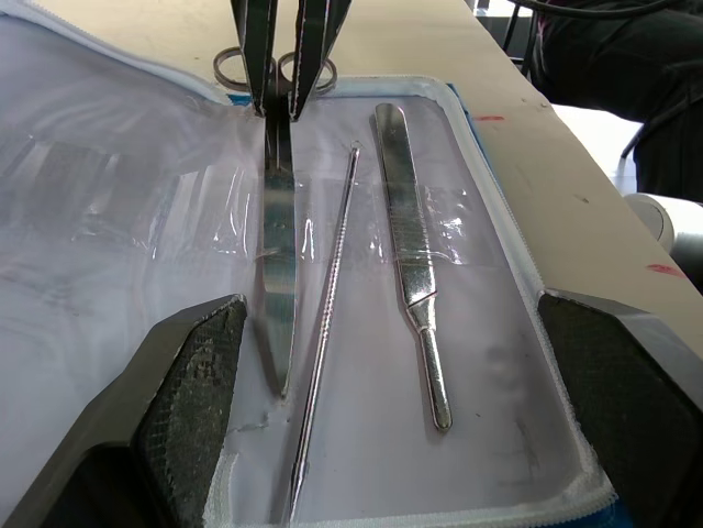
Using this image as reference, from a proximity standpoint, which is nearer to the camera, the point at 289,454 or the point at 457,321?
the point at 289,454

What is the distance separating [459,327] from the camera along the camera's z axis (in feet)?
0.331

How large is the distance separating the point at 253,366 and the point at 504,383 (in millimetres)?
54

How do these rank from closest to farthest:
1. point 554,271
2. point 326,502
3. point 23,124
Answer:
point 326,502, point 554,271, point 23,124

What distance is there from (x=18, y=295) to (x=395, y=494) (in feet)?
0.306

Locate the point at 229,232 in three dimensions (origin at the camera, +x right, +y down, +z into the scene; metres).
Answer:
(-0.034, -0.008, 0.119)

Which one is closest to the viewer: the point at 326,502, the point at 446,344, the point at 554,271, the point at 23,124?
the point at 326,502

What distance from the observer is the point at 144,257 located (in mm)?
111

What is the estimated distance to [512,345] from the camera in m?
0.097

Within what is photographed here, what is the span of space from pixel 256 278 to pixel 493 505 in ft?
0.232

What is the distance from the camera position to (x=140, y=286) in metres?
0.105

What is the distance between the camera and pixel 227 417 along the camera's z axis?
82 mm

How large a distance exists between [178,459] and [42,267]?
7.1 centimetres

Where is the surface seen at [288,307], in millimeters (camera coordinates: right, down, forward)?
(-15, 10, 103)

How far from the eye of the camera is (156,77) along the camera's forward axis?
16.8 centimetres

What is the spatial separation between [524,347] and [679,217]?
270 millimetres

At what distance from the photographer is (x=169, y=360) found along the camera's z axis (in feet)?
0.214

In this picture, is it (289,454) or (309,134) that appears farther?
(309,134)

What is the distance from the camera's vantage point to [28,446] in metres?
0.074

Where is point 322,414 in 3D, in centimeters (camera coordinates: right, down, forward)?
(-0.6, 3.0, 8.6)

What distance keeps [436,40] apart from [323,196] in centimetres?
18.1

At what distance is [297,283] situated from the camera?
4.27 inches

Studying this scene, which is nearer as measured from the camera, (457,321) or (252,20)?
(457,321)
